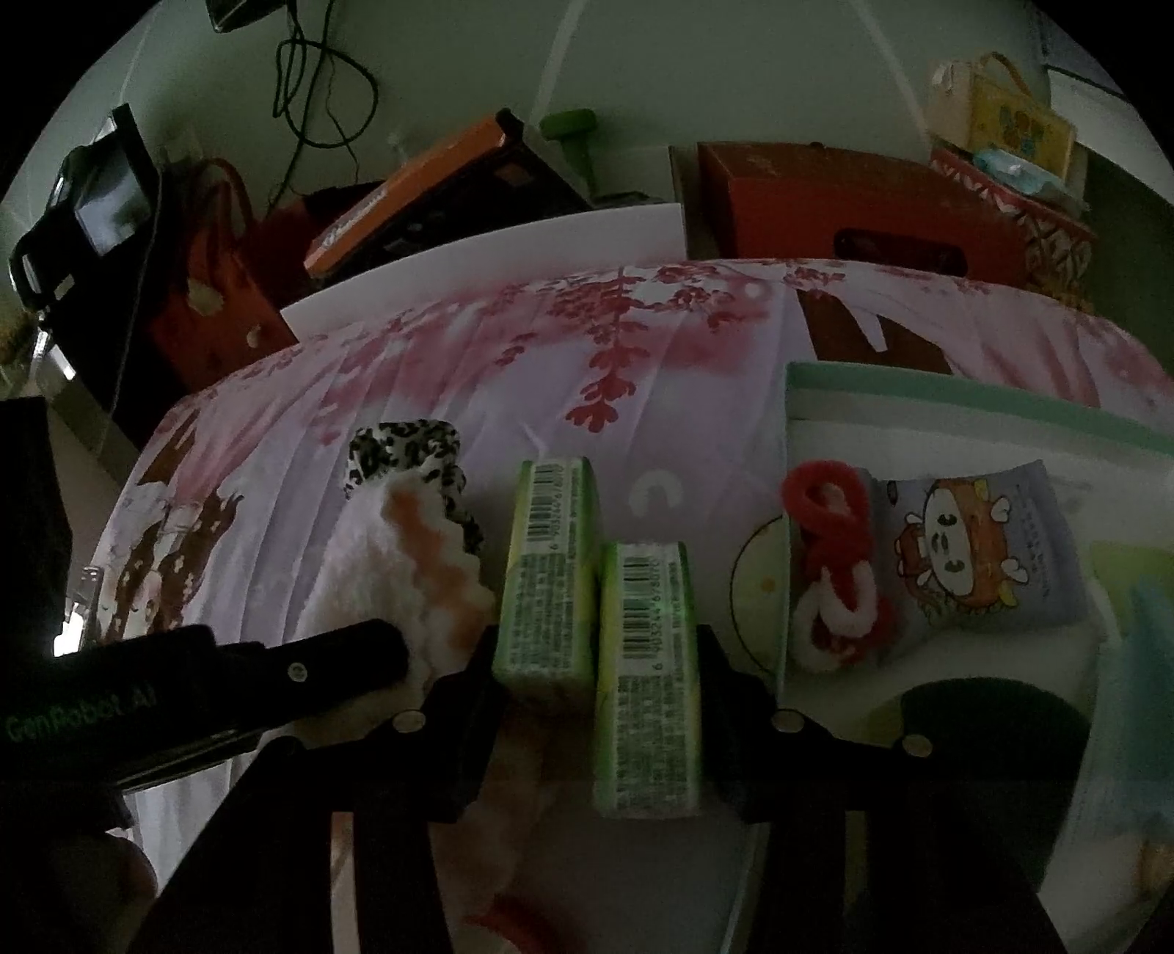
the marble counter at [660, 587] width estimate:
Can't see any marble counter
the green tissue packs at [587, 609] width (real):
22 millimetres
